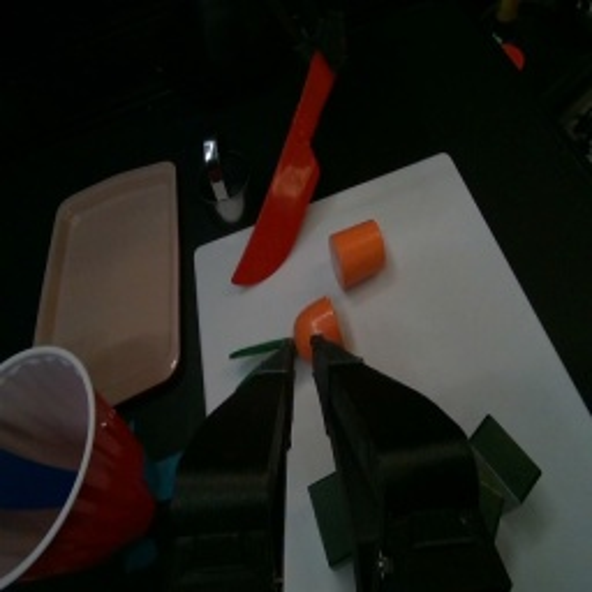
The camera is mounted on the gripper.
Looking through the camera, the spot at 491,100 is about 39.3 cm away.
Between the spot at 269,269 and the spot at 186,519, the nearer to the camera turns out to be the spot at 186,519.
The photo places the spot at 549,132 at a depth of 36.3 cm.
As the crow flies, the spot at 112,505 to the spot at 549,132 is 45.1 cm.
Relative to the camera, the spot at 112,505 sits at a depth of 21.2 cm.
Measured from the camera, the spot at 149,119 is 47.1 cm away.
